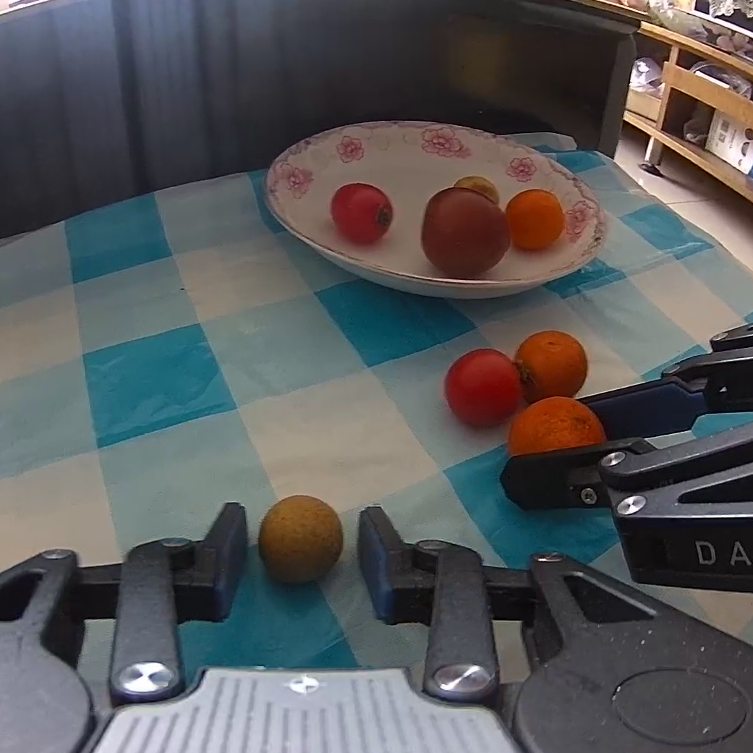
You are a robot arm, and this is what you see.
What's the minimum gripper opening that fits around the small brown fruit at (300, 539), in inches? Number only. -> 0.9
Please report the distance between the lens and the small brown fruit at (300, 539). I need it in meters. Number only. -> 0.141
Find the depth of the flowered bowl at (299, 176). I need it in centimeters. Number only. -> 27.9
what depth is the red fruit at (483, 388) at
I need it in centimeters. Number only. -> 17.9
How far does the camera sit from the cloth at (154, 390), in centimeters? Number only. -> 20.5
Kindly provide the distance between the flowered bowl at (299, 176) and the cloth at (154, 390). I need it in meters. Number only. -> 0.150
